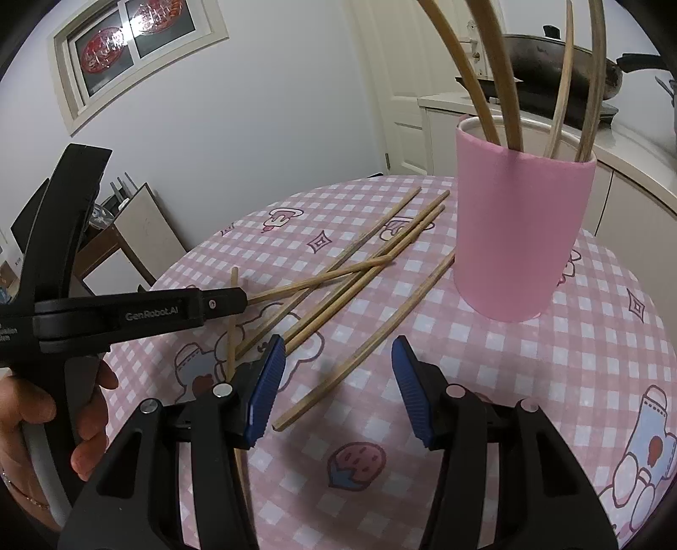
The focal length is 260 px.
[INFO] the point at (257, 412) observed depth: 0.069 m.
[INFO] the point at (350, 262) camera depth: 0.219 m.
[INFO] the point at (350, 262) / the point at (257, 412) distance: 0.163 m.
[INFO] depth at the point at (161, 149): 1.049 m.
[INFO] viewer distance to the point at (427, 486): 0.090 m.
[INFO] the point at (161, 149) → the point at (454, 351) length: 1.536 m.
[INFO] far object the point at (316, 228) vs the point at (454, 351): The point at (316, 228).
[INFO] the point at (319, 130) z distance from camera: 1.363 m.
